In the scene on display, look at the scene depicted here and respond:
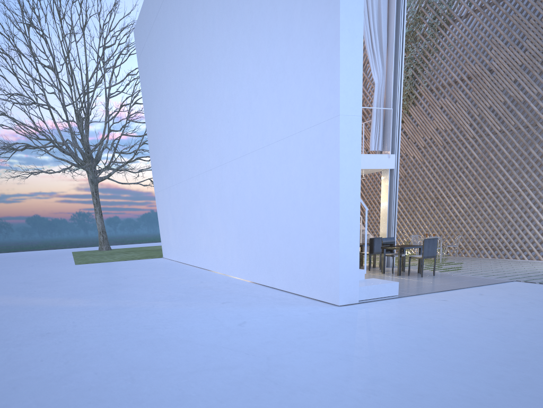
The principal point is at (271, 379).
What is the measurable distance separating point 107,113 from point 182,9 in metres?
9.66

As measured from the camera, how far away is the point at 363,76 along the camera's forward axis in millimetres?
7916

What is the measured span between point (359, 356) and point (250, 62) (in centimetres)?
364

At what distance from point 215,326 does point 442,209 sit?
553 centimetres

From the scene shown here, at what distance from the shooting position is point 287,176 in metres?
4.03

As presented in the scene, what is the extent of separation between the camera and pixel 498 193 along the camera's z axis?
620 centimetres

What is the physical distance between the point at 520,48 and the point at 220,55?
12.8 feet

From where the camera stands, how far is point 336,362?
226 cm

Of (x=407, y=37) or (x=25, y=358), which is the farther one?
(x=407, y=37)

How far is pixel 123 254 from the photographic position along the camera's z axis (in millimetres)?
12449

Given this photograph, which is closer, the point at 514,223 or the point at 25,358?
the point at 25,358

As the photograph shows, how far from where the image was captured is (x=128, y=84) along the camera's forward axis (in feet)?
46.5

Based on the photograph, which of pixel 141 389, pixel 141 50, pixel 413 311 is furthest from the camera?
pixel 141 50

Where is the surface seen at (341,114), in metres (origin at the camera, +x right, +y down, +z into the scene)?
(0.50, -1.91, 3.15)

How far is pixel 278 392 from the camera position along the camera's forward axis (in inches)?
74.8

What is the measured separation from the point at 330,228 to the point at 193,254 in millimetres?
4578

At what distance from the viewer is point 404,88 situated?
708 centimetres

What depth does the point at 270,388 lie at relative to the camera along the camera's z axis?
1948 mm

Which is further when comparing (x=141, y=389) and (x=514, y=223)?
(x=514, y=223)

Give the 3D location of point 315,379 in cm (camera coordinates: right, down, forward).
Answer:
(21, 0, 203)

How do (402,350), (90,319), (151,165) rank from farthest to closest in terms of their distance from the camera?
(151,165) > (90,319) > (402,350)

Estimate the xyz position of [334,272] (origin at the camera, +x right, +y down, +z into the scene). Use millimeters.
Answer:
(518, -884, 3595)

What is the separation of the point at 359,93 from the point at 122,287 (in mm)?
3602
